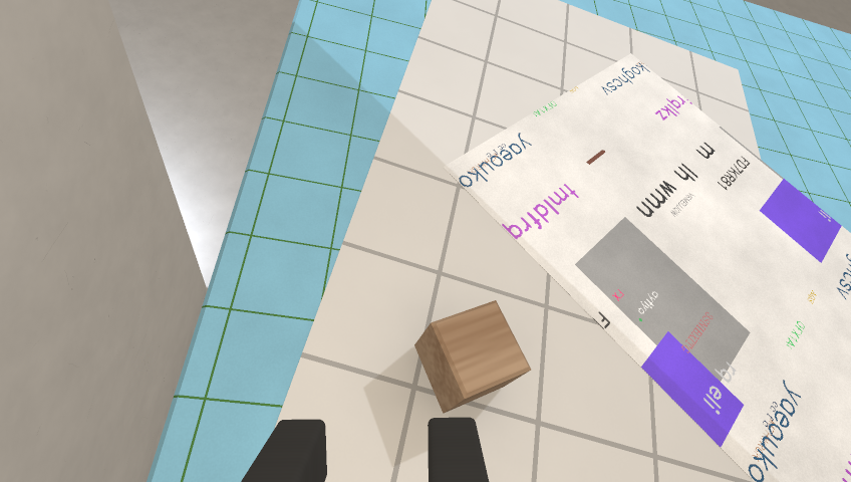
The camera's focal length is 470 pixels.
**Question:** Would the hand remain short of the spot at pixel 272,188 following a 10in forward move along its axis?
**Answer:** no

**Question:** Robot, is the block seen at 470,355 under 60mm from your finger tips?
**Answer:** no

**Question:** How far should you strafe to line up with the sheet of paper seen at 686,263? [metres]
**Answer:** right: 0.158

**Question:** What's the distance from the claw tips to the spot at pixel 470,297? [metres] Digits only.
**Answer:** 0.130

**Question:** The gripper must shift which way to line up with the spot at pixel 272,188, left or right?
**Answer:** left

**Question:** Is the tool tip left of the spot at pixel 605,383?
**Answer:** yes

